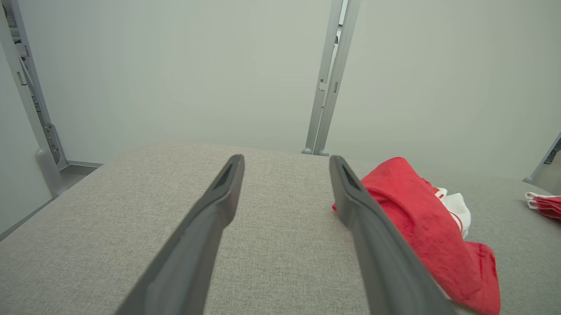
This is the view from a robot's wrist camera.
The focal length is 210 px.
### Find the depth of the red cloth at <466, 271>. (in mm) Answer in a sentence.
The camera sees the red cloth at <466, 271> at a depth of 204 millimetres.

